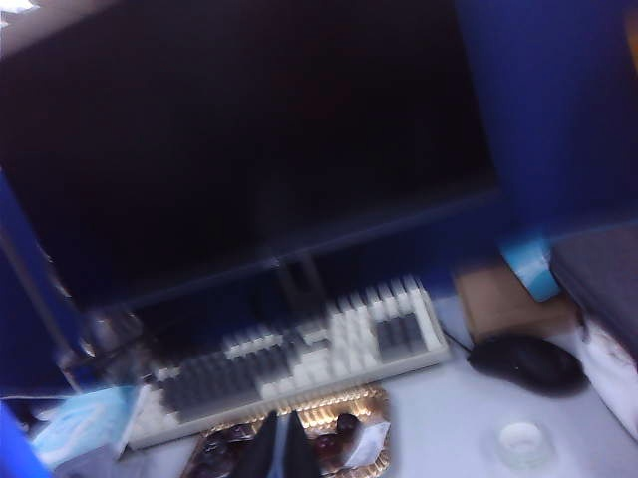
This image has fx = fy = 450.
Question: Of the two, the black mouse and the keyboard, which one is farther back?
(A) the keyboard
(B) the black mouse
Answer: (A)

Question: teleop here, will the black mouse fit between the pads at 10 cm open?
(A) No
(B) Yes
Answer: (B)

